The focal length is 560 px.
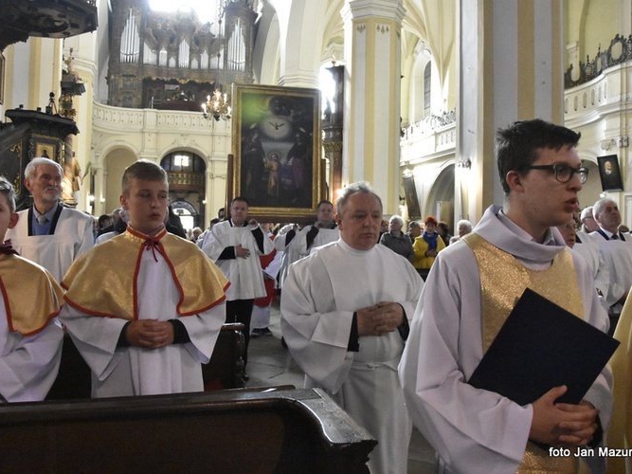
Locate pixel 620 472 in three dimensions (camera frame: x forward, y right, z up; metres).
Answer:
(1.86, 1.03, -0.80)

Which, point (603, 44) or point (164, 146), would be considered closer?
point (603, 44)

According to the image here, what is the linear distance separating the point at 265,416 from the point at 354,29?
33.6ft

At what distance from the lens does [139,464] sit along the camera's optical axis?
67.9 inches

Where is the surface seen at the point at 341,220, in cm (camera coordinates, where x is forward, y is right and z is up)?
(289, 13, 9)

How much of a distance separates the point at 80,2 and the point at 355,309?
20.3 ft

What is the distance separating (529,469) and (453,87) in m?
18.9

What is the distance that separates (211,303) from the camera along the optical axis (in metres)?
2.48

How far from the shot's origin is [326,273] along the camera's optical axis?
2.84 m

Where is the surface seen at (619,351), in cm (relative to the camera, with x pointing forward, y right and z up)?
(187, 103, -39)

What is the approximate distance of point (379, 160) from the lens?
35.7ft

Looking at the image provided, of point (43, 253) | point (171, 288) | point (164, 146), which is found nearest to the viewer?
point (171, 288)

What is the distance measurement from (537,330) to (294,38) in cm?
1461

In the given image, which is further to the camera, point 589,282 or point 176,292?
point 176,292

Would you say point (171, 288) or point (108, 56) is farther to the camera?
point (108, 56)

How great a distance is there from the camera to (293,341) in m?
2.71

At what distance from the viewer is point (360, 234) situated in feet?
9.21

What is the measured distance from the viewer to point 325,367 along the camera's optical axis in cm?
260

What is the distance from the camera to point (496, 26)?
18.9 ft

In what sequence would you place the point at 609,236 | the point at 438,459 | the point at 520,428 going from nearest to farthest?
1. the point at 520,428
2. the point at 438,459
3. the point at 609,236

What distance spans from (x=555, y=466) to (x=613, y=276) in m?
4.69

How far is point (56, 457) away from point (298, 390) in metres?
0.76

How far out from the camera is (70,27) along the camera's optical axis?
7.50 metres
